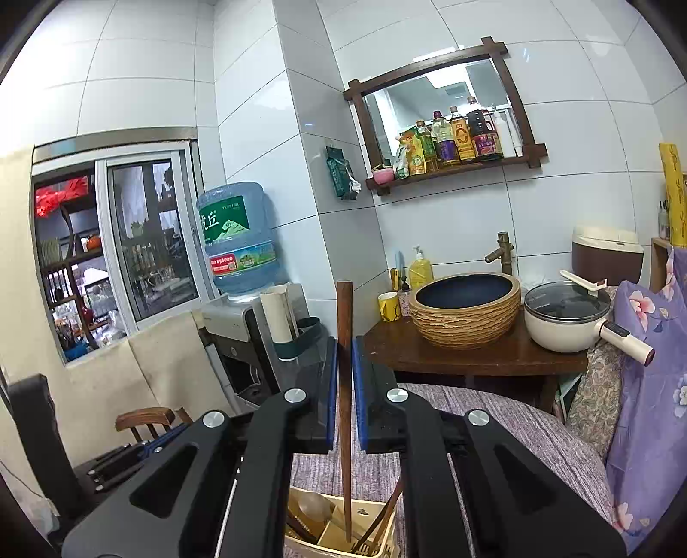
Q: How far from the camera would you say pixel 351,225 is, in m? A rough figure will do. Digits only.
A: 1.00
Q: how far pixel 396,325 from pixel 388,288
[m] A rough figure will do. Digits only.
A: 0.23
Q: Find the difference in distance from the camera, pixel 388,288 versus pixel 396,325. [m] A rough figure will do. Digits only.
A: 0.19
Q: Guess how far pixel 497,441 is from the lens. [m] A rough figure will do. Digits only.
A: 0.05
